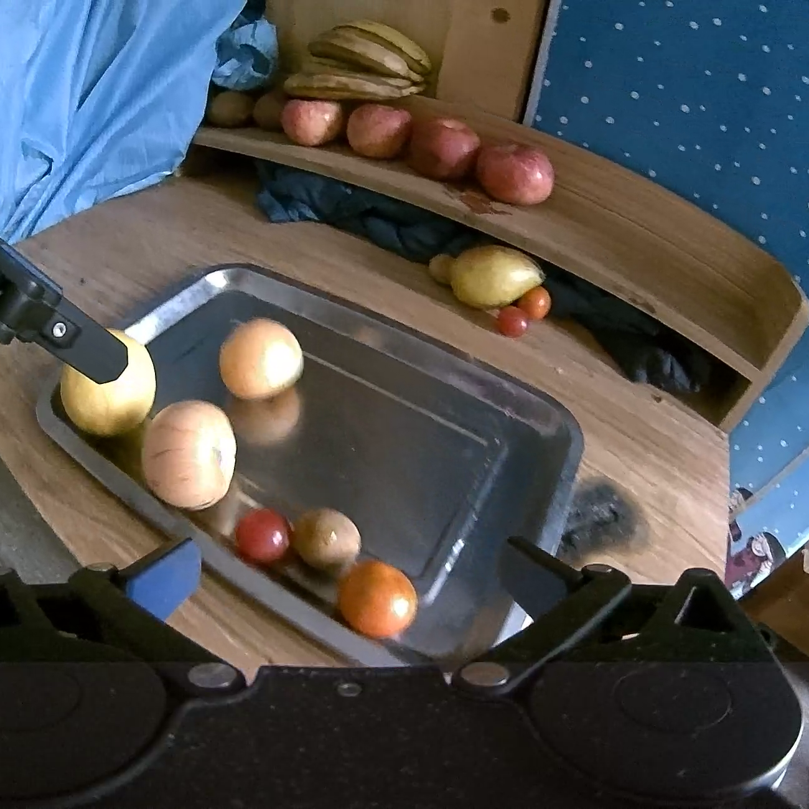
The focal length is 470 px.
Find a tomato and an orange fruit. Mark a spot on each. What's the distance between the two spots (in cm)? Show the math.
Tomato: at (262, 529), depth ≈ 19.6 cm
Orange fruit: at (376, 599), depth ≈ 17.4 cm
Difference in the image plane ≈ 5.3 cm
Depth difference = 19.6 - 17.4 = 2.2 cm
Distance = √(difference in the image plane² + depth difference²) = √(5.3² + 2.2²) = 5.7 cm
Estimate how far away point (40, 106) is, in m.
0.312
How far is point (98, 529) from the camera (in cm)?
20.5
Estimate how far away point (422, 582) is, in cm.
20.7
